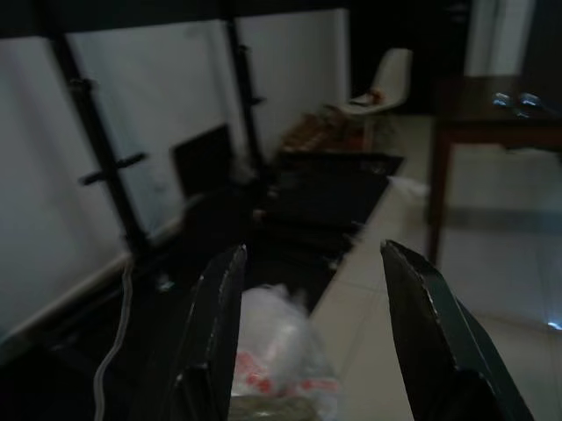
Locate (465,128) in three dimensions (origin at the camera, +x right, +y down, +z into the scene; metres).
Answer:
(0.513, -0.228, 1.011)

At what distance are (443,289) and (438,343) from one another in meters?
0.01

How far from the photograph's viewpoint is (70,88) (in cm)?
107.5

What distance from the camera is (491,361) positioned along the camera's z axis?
6.8 cm

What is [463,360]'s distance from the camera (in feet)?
0.22

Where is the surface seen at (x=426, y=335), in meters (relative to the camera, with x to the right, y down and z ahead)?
(0.031, 0.027, 0.078)

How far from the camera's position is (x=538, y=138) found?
961mm

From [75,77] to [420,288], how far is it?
49.29 inches

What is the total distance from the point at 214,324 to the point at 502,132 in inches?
44.26

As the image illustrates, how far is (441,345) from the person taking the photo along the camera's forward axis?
7.2 centimetres

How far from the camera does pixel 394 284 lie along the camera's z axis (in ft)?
0.33

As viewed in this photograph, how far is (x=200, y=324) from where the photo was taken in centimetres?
7.4

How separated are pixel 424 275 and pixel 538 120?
1.11m

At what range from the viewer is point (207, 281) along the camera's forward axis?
0.09m

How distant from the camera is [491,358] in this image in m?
0.07

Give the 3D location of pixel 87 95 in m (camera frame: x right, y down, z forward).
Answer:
(-0.591, -0.348, 1.098)
